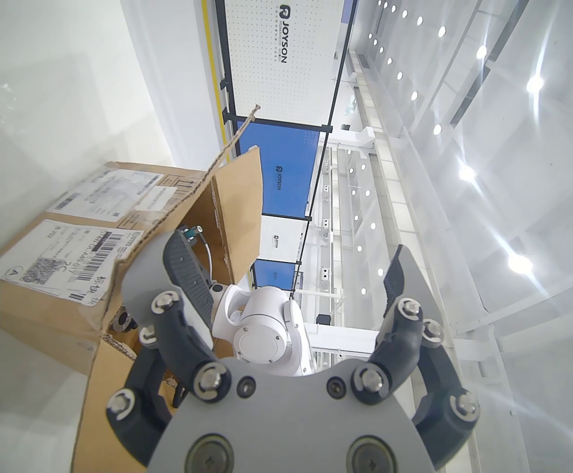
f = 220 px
pixel (94, 65) / pixel (430, 32) distance (feet): 26.0
sensor-to-pixel (221, 100) distance (feet): 7.1
3D dist pixel (450, 118) to pixel (435, 97) (feet): 2.6
far object pixel (94, 65) vs pixel (450, 118): pixel (450, 118)
